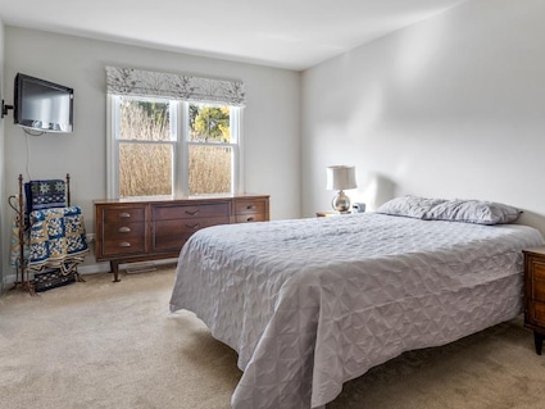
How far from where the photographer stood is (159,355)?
7.92 ft

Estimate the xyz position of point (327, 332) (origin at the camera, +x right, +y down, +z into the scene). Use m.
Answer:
(0.23, 0.52, 1.60)

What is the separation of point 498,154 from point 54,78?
4305 millimetres

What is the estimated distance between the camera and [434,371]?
2117mm

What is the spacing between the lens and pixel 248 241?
2351 mm

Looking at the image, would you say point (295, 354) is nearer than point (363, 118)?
Yes

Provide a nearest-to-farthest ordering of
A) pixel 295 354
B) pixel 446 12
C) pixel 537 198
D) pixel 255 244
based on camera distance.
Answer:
pixel 295 354 → pixel 255 244 → pixel 537 198 → pixel 446 12

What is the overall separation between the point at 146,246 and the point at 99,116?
1.56 meters

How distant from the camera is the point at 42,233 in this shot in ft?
12.2

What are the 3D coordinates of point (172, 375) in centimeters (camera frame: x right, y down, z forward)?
(-53, 92, 218)

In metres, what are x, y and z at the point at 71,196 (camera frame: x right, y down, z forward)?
(-2.10, -0.09, 4.32)

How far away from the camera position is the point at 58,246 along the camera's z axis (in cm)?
380

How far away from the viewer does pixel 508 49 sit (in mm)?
2927

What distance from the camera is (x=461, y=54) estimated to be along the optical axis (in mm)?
3291

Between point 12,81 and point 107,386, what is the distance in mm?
3334

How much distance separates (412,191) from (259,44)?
7.70 feet

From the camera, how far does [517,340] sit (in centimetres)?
248

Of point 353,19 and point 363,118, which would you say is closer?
point 353,19

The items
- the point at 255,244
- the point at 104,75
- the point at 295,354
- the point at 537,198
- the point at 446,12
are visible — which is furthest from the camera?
the point at 104,75

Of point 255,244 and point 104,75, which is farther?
point 104,75

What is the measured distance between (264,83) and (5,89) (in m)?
2.86

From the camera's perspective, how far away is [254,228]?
9.07 feet

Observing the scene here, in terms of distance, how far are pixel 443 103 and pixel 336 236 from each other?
1.89m
